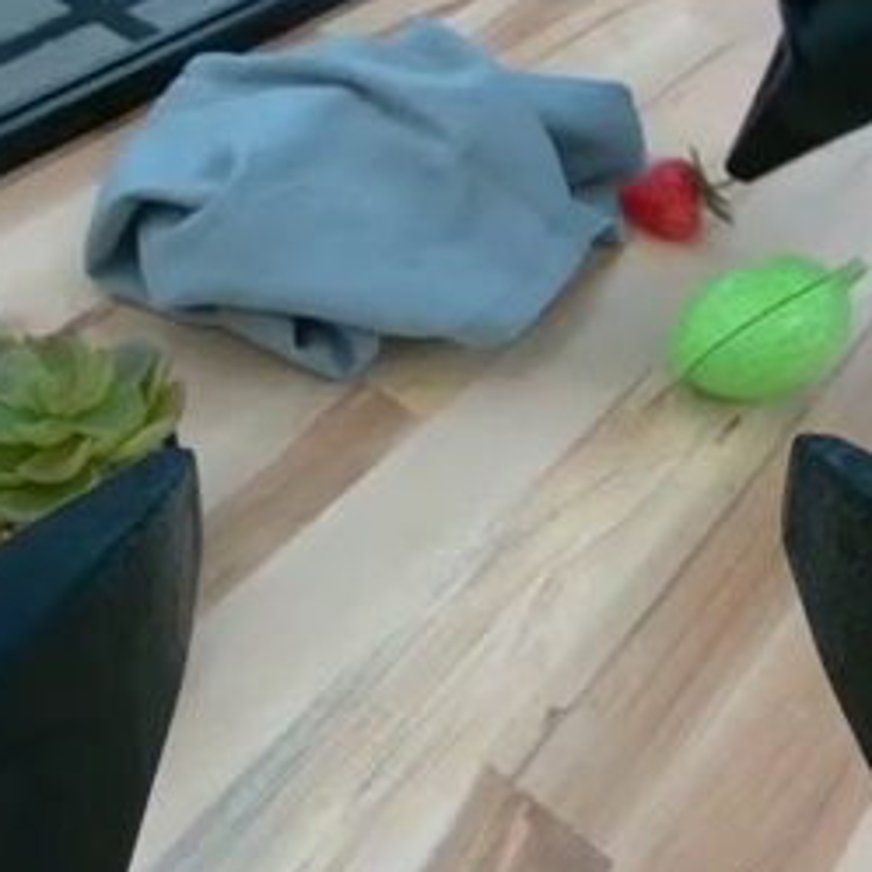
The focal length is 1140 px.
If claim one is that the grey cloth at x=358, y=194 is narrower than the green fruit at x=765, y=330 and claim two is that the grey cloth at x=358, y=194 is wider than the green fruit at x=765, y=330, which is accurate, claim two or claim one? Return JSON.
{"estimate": "claim two"}
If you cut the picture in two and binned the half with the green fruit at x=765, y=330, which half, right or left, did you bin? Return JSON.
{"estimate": "right"}
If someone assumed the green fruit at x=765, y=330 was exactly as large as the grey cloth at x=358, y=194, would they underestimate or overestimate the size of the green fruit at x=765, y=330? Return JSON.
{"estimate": "overestimate"}
